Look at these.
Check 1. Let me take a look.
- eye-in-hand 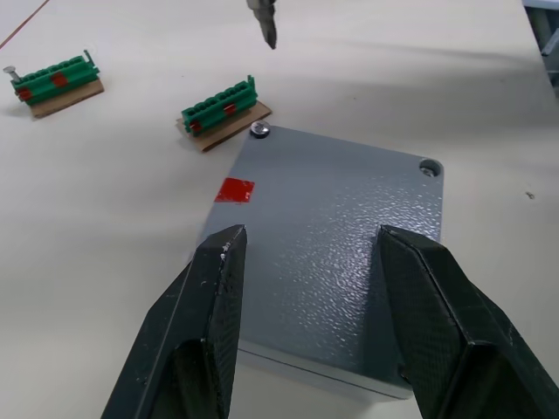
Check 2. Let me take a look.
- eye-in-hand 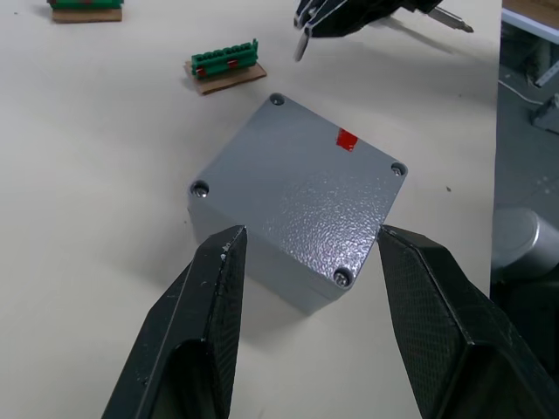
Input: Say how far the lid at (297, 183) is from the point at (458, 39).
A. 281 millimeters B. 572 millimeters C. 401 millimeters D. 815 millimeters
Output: A.
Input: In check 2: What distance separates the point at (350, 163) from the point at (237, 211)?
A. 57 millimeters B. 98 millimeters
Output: A.
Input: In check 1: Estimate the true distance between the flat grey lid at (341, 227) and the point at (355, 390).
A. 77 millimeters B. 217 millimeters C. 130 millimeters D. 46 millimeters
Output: D.
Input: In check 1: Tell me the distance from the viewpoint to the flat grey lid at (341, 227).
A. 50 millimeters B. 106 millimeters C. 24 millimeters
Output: B.
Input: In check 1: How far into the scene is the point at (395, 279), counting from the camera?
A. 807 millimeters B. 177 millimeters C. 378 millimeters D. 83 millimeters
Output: D.
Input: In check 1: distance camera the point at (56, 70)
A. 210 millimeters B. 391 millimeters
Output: A.
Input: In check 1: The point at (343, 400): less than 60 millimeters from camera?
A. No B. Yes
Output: A.
